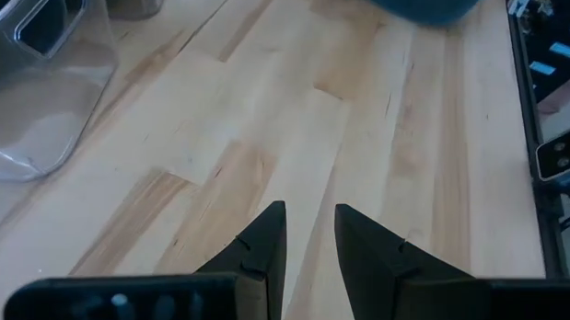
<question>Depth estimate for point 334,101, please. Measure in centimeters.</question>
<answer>29.0cm</answer>
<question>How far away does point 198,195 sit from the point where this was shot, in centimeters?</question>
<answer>21.6cm</answer>
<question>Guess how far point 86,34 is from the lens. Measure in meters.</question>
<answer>0.279m</answer>
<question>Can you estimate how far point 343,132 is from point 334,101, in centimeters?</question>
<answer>3.8cm</answer>
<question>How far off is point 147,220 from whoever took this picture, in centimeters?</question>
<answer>20.1cm</answer>
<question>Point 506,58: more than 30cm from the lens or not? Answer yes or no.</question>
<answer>Yes</answer>
